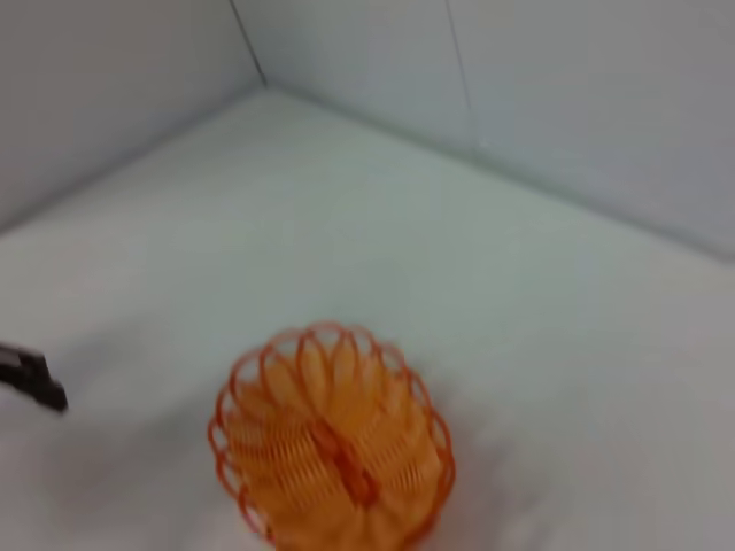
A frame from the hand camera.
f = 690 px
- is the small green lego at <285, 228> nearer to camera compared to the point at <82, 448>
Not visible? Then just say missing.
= missing
- What depth would a depth sensor at the camera report for the point at <693, 341> (centimeters)? Just the number.
= 42.0
- Point to the basket. Not visible? Then just say missing.
= <334, 449>
- please estimate depth for the point at <636, 284>
Report lengths in centimeters. Just the number.
= 46.8
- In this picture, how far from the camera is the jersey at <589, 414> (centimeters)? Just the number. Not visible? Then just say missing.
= missing
